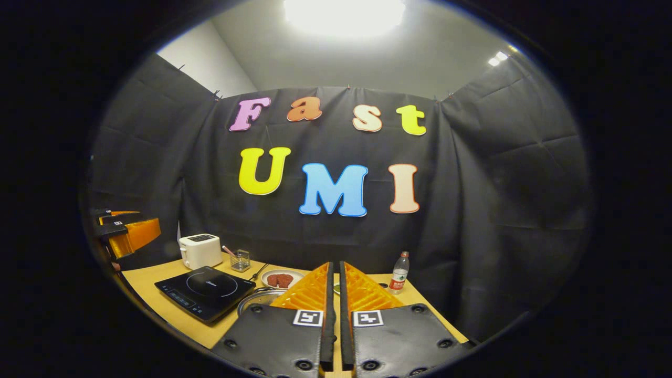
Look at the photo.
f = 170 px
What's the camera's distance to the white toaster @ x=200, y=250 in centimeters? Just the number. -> 51.7
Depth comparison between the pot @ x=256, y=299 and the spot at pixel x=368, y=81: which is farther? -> spot at pixel x=368, y=81
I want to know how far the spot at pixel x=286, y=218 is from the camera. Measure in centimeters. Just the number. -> 89.2
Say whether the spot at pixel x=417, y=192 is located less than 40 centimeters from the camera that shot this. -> no
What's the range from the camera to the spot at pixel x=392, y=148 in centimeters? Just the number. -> 93.3
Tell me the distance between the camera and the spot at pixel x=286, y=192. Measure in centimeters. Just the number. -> 91.3
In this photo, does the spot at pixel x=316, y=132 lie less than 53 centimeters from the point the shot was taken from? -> no
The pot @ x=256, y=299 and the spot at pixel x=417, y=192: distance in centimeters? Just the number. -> 94.5
